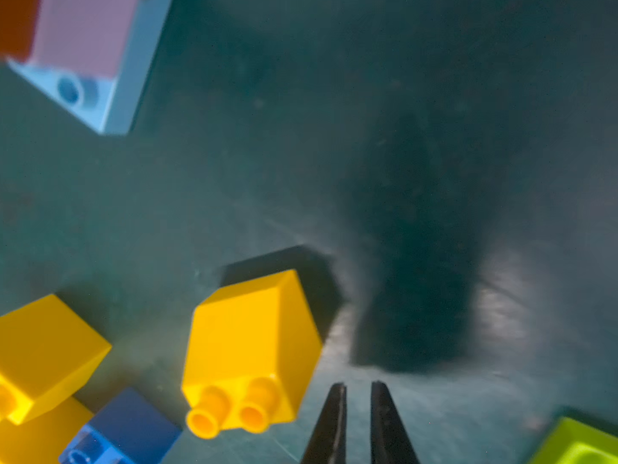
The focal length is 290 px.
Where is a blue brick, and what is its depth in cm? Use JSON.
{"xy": [118, 449], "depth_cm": 11.5}
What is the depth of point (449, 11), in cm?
7.3
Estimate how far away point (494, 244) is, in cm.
8.7
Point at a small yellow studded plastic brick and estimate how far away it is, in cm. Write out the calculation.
Location: (255, 344)
Edge pixels: (184, 374), (320, 340)
Apparent size = √((320 - 184)² + (374 - 340)²) = 140 px
Physical size ≈ 4.1 cm
Distance from the camera = focal length · physical size / apparent size = 290 · 4.1 / 140 = 8.5 cm
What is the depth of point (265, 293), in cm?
8.6
